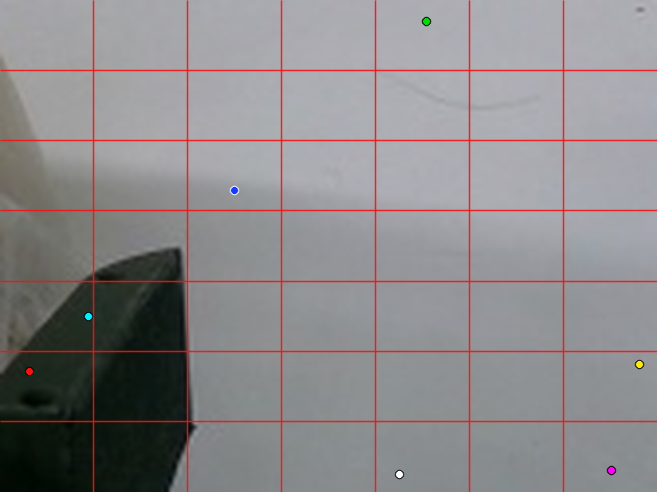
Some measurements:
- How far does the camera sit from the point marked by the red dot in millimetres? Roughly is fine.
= 75
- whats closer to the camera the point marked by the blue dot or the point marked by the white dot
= point marked by the white dot
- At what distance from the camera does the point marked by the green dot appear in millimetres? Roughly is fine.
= 268
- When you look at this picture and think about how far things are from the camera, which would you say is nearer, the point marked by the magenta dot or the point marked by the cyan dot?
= point marked by the cyan dot
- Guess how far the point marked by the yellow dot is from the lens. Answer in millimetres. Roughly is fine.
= 180
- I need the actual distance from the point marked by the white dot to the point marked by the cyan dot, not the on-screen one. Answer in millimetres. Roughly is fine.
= 96
